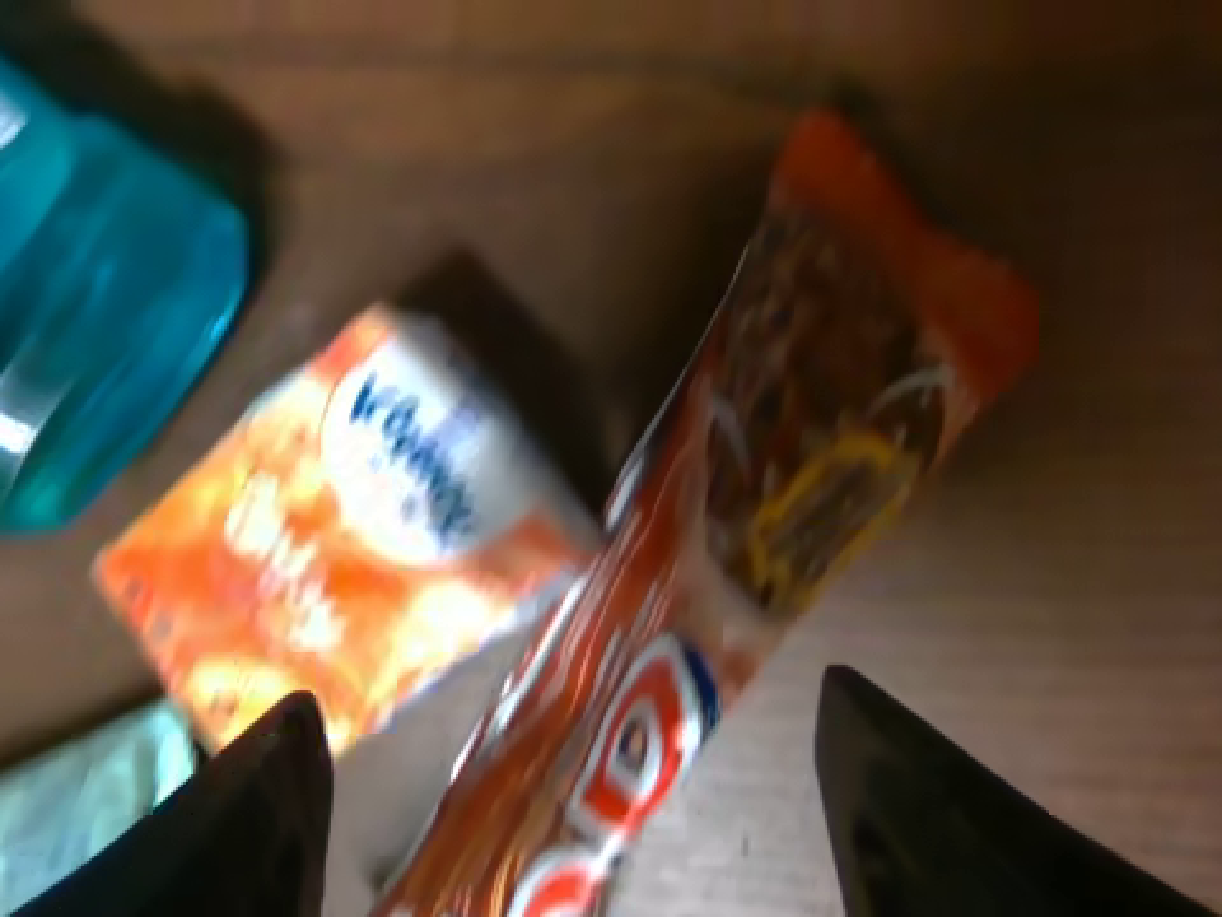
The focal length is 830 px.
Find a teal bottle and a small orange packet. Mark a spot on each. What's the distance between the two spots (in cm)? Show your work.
Teal bottle: pixel (26, 281), depth ≈ 13.4 cm
Small orange packet: pixel (344, 533), depth ≈ 12.9 cm
Gap in the image plane ≈ 6.7 cm
Depth gap = 13.4 − 12.9 = 0.5 cm
Straight-line distance = √(gap in the image plane² + depth gap²) = √(6.7² + 0.5²) = 6.7 cm
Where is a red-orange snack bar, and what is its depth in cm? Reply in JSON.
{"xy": [767, 510], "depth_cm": 11.3}
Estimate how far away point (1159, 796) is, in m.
0.133
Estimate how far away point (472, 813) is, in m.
0.137
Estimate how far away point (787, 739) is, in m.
0.145
